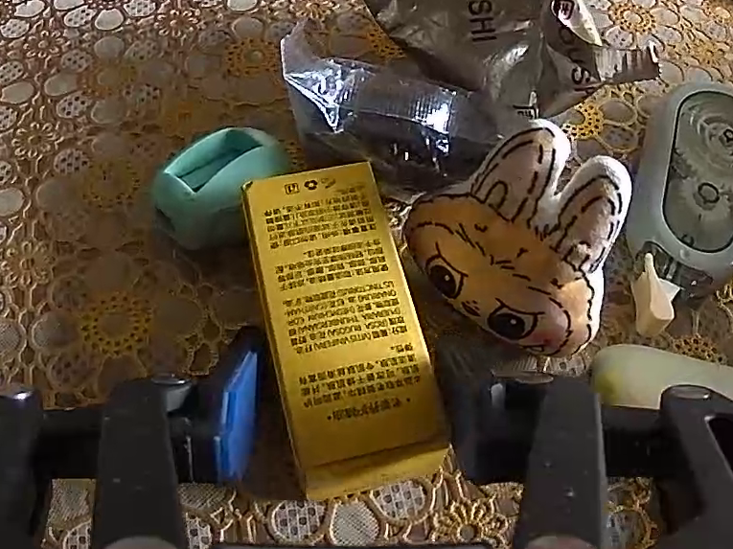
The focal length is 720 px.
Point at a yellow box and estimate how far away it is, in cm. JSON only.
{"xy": [345, 302], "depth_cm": 13.7}
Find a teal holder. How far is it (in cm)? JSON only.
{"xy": [216, 187], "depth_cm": 17.6}
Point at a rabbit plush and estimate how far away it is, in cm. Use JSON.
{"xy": [513, 263], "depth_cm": 15.2}
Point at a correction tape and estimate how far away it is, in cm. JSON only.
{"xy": [714, 187], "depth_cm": 19.2}
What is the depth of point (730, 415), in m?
0.09
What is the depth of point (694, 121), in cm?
21.1
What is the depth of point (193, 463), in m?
0.09
